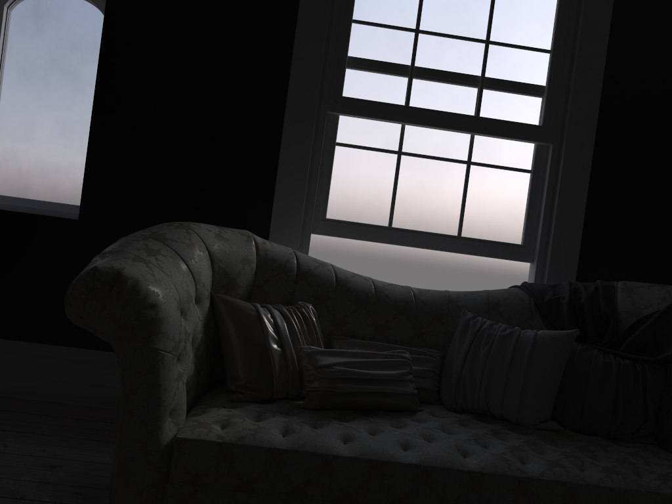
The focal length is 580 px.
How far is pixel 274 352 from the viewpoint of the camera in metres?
2.37

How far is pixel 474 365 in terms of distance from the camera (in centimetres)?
262

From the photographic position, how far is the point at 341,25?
340 cm

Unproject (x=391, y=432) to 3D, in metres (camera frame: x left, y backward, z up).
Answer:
(-0.20, -2.12, -0.62)

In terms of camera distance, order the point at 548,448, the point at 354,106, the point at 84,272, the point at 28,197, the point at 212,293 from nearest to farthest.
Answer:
the point at 84,272
the point at 548,448
the point at 212,293
the point at 354,106
the point at 28,197

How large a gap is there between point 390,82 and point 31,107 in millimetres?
2304

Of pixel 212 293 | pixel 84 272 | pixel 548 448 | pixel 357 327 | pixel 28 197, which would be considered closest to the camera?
pixel 84 272

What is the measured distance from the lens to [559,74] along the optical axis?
3476mm

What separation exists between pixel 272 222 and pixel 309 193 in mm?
281

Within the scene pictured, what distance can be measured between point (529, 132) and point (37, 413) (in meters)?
3.23

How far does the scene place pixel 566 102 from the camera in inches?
138

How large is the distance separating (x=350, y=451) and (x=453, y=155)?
2149mm

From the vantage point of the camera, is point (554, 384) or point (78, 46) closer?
point (554, 384)

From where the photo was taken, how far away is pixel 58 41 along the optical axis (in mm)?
3743

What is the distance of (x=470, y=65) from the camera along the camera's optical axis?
3.47 metres

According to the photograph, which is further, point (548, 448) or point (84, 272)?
point (548, 448)

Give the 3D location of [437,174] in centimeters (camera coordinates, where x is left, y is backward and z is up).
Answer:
(-61, -353, 54)

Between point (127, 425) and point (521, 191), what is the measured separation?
8.73 feet

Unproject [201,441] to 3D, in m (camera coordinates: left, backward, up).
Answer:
(0.44, -1.88, -0.58)

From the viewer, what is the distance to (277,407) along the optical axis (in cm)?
226

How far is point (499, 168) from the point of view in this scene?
3.54 m

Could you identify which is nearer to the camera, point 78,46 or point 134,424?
point 134,424

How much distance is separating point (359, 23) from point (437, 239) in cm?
136
